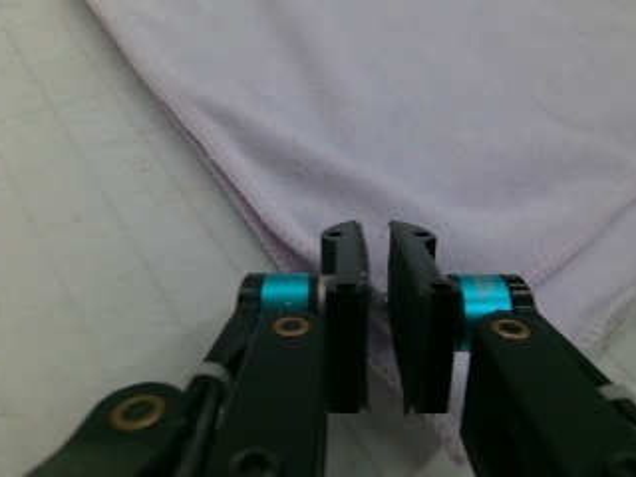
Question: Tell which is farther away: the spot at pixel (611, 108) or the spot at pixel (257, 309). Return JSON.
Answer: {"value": "spot at pixel (611, 108)"}

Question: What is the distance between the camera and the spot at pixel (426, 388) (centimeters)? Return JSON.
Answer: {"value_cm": 7.9}

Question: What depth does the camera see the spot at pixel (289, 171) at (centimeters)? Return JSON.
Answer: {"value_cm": 14.6}

